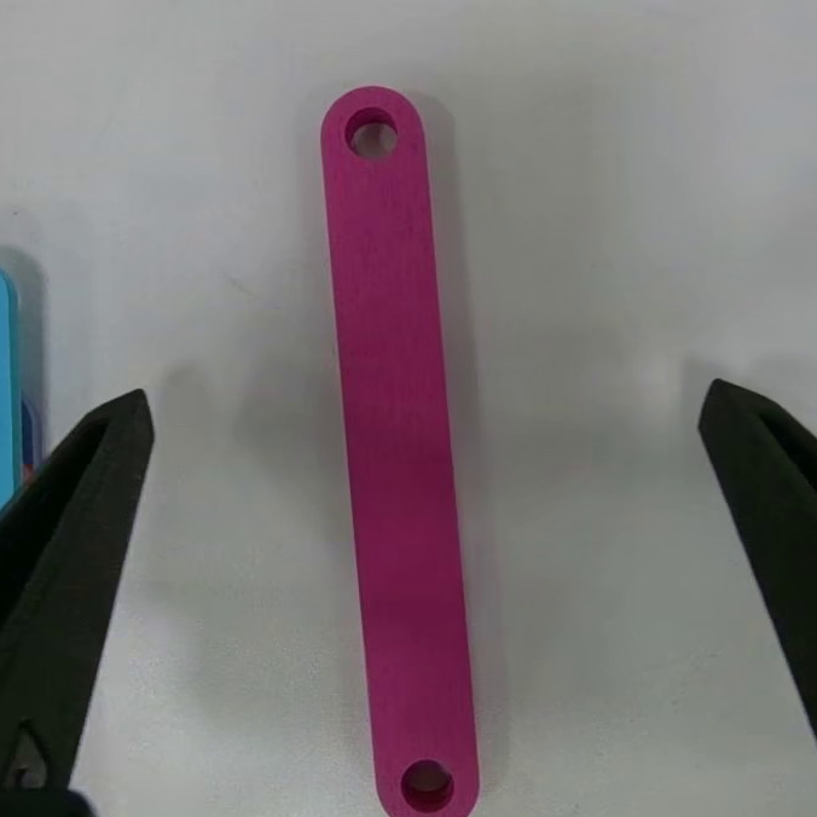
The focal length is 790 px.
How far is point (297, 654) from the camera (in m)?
0.141
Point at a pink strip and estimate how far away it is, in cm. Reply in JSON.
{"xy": [399, 459], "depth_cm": 13.5}
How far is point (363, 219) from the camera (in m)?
0.136
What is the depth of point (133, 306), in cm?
14.4
